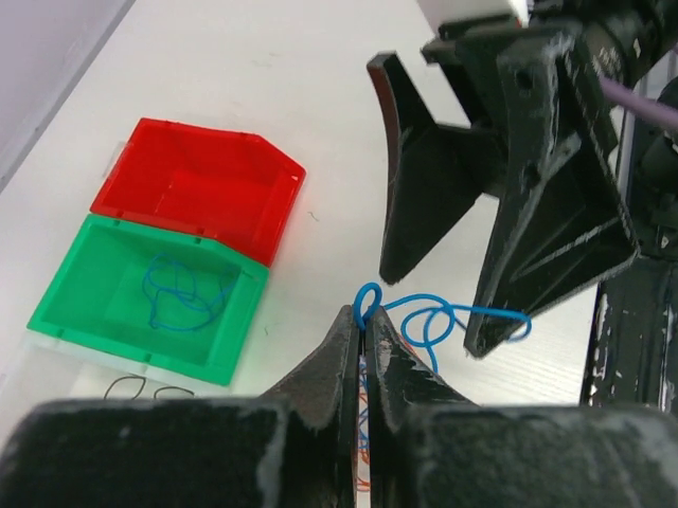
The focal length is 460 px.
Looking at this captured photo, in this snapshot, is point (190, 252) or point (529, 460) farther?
point (190, 252)

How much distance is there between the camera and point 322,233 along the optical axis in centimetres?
50.9

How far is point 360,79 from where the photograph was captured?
0.59 metres

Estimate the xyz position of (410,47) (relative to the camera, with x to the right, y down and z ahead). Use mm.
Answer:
(95, -273, 597)

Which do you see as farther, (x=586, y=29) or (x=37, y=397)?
(x=37, y=397)

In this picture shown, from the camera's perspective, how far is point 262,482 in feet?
0.10

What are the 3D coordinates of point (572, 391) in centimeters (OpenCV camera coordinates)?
(21.6, 12.7, 40.8)

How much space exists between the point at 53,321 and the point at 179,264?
0.12 meters

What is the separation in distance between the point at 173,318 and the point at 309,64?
365mm

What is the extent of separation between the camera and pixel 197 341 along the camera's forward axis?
18.81 inches

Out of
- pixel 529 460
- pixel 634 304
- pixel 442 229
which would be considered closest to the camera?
pixel 529 460

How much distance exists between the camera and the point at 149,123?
1.642ft

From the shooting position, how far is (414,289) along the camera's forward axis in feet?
1.53

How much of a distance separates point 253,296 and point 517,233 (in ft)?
1.08

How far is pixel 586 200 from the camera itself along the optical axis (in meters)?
0.18

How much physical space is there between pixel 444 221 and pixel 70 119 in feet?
1.90

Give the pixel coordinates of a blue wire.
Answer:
[179, 291]

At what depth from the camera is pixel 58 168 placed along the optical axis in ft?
1.97
